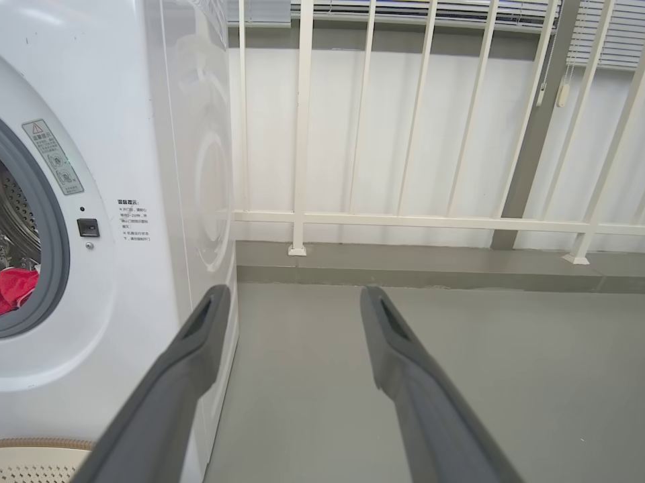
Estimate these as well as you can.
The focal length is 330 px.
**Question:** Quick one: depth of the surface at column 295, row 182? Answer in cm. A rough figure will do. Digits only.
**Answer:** 112

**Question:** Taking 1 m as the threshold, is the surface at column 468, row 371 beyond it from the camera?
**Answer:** no

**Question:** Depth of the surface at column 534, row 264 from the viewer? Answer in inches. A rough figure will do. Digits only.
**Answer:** 49

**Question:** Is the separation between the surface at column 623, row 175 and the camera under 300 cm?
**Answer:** yes

